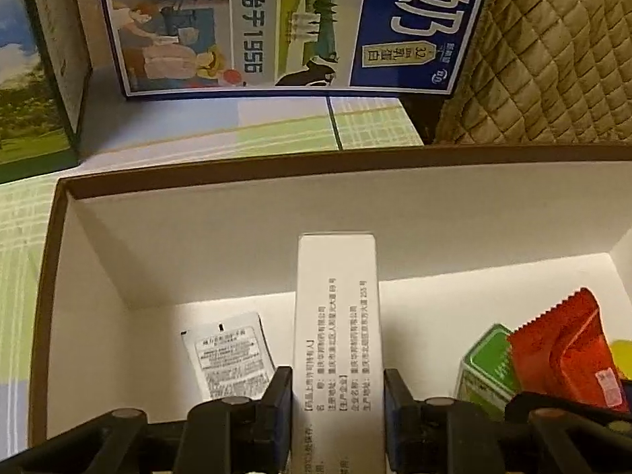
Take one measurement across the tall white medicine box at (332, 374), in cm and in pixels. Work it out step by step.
Actual size ≈ 2.5 cm
Edge pixels: (294, 375), (383, 374)
Apparent size = √((383 − 294)² + (375 − 374)²) = 89 px
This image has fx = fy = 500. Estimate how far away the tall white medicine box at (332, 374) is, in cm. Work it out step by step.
Depth = focal length × actual size ÷ apparent size = 500 × 2.5 ÷ 89 = 14.0 cm
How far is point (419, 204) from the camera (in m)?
0.243
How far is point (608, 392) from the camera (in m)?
0.149
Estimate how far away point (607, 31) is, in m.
0.465
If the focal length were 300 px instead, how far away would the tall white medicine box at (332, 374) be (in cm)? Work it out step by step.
Depth = focal length × actual size ÷ apparent size = 300 × 2.5 ÷ 89 = 8.4 cm
